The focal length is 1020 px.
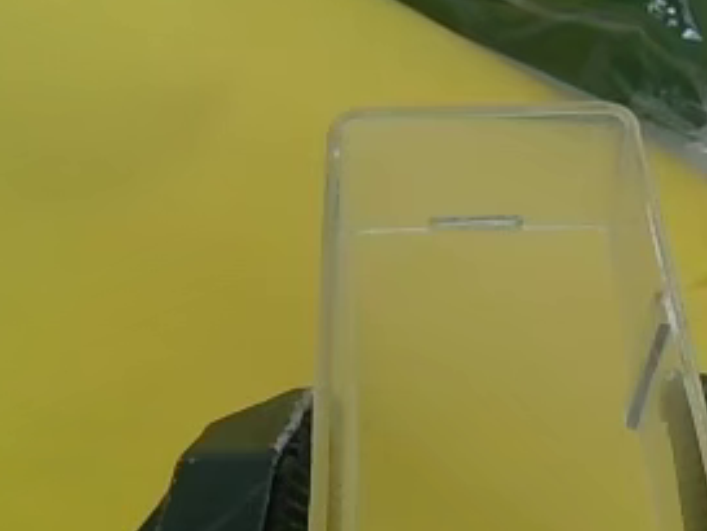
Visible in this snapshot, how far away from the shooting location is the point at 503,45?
360mm

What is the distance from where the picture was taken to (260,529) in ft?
0.225

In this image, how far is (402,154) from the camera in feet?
0.399

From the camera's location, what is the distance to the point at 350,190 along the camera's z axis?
0.401 ft

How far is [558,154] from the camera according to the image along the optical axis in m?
0.122

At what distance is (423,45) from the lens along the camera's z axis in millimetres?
349

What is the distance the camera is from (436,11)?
1.215 ft

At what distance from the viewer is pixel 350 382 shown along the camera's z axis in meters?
0.103

